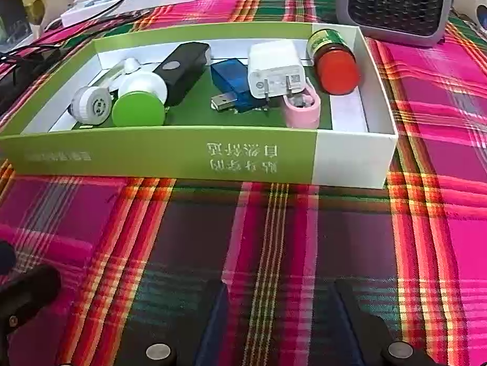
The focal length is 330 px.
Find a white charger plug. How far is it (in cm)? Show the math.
Location: (275, 75)
Endpoints: (247, 72), (302, 64)
Apparent size = √((302 - 247)² + (72 - 64)²) = 56 px
Physical size ≈ 3.1 cm
Depth = focal length · physical size / apparent size = 330 · 3.1 / 56 = 18.3 cm
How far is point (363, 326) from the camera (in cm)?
9.1
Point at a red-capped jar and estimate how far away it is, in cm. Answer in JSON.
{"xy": [333, 62], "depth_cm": 19.7}
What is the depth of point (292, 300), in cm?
12.6
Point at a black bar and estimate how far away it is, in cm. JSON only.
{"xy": [183, 67], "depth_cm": 20.6}
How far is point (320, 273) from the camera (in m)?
0.13
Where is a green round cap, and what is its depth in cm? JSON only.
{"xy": [138, 110], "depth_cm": 17.2}
